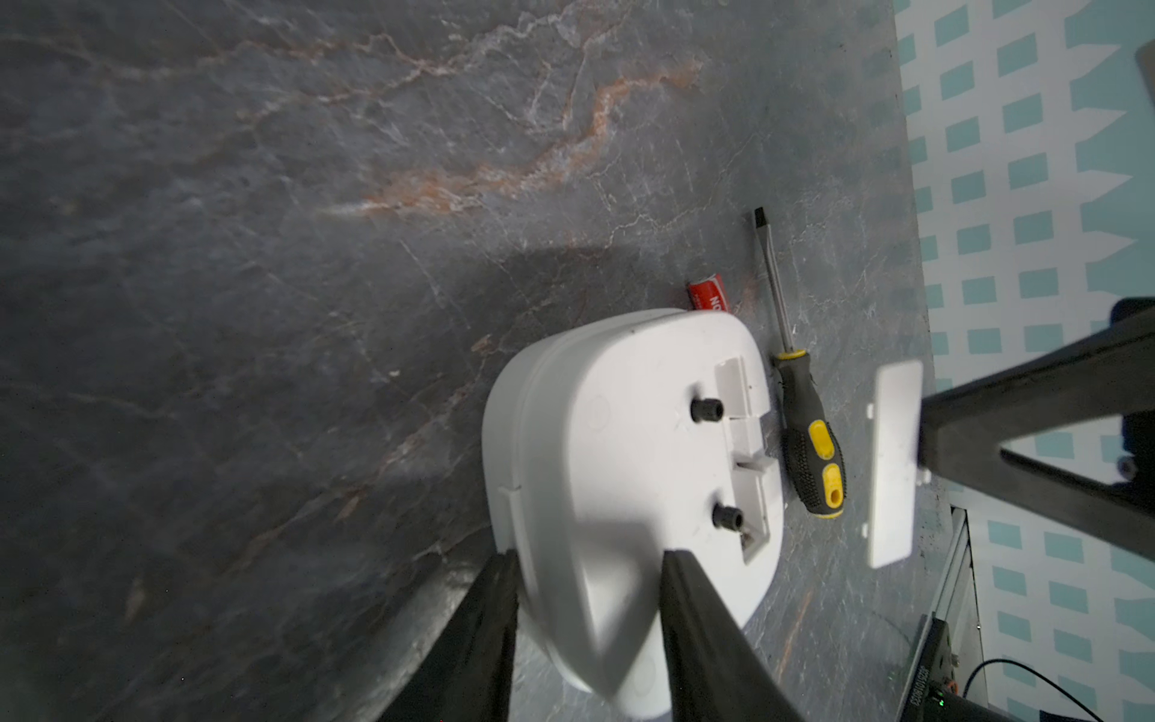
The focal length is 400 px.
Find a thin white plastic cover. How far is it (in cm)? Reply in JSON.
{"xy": [900, 377], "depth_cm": 11.7}
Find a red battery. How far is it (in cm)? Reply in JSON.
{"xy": [707, 292], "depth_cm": 17.0}
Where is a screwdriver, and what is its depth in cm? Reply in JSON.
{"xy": [812, 452], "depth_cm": 20.8}
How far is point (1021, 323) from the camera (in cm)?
47.4
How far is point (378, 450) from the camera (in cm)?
9.5
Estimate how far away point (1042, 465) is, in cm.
11.6
